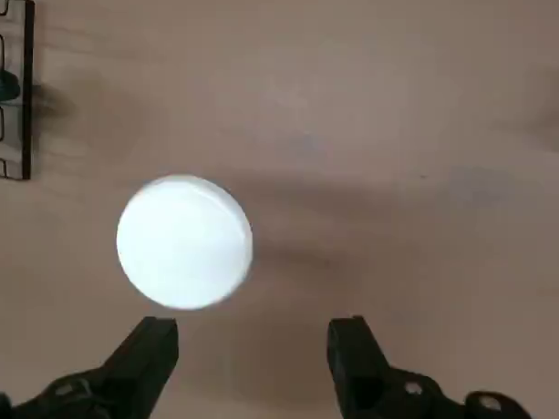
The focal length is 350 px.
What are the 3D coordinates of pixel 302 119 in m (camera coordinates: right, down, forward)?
(0.028, -0.109, 0.429)

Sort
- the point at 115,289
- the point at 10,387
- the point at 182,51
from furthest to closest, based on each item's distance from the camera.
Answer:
the point at 10,387
the point at 115,289
the point at 182,51

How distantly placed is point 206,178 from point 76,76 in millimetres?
209

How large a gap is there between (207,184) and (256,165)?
2.61 inches

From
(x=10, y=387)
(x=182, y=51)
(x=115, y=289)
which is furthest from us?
(x=10, y=387)

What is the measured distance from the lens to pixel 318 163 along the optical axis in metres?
0.438

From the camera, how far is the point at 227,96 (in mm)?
431

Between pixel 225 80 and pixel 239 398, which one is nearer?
pixel 225 80

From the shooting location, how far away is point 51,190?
0.474 m

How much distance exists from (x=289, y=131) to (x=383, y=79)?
0.409ft

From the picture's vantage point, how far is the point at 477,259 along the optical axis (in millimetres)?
445

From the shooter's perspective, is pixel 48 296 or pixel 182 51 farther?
pixel 48 296

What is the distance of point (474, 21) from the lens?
39.3cm

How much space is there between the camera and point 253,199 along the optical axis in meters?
0.453

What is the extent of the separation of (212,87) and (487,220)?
375mm

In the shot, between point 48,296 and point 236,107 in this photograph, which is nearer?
point 236,107

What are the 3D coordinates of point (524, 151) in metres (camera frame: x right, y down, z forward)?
(0.290, -0.068, 0.415)

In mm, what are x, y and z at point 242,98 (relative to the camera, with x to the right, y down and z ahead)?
(-46, -135, 430)

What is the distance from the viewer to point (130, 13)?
421 mm

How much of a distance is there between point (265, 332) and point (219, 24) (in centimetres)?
40.2

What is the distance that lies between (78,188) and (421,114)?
1.472 feet

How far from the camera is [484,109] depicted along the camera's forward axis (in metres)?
0.410

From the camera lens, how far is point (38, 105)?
1.487 ft
